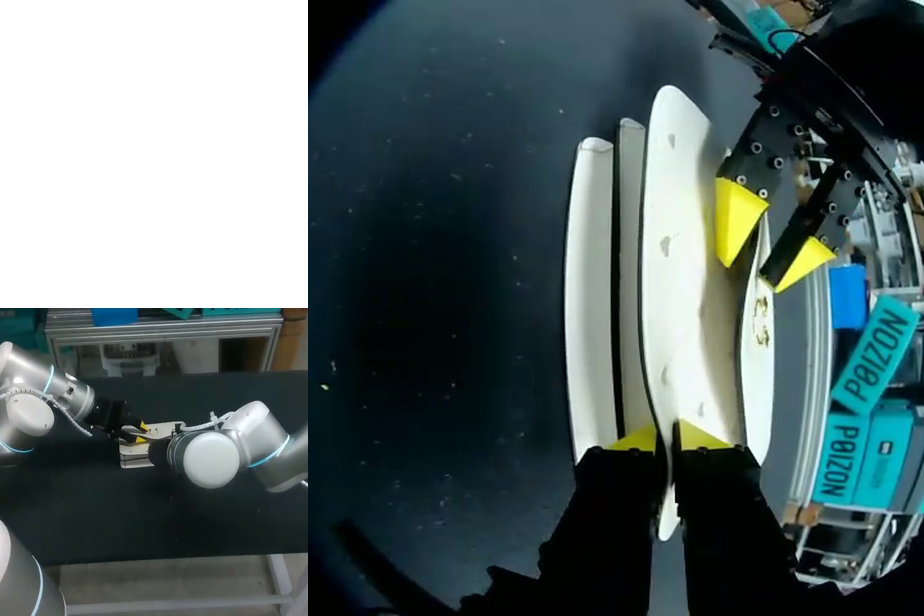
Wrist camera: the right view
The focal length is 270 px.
camera range to the bag at (673, 257) (cm):
10
nearest pick (the surface at (479, 162), the surface at (857, 346)):
surface at (479, 162)
the surface at (479, 162) distance from the surface at (654, 193) (cm):
8
the surface at (654, 244) ↔ the bag at (673, 257) distance (cm):
1
viewer distance to the surface at (733, 229) (cm):
11
depth separation the surface at (654, 244) to the surface at (590, 274) (cm):
4
